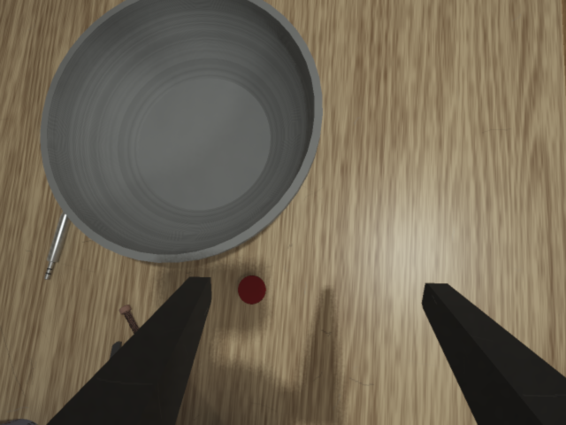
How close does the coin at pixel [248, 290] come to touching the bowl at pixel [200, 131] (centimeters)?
Around 3 cm.

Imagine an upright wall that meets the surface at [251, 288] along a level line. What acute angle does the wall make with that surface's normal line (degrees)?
Around 0°.

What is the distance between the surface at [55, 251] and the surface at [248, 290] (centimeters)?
Around 15 cm.

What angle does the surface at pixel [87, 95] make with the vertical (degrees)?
Around 27°.

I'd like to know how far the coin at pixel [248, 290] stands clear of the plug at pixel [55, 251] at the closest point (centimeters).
Around 14 cm.

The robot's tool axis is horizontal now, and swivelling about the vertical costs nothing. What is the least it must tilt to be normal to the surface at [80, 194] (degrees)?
Around 20°.

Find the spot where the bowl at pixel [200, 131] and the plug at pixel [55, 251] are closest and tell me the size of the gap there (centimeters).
Around 4 cm.

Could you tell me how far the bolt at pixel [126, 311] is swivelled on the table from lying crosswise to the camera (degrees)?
Around 57°.

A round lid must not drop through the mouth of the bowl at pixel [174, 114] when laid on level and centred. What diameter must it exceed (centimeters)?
Around 17 cm.

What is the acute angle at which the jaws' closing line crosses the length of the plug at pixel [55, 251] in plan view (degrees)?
Around 78°.

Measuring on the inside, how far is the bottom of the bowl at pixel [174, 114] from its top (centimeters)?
Around 5 cm.

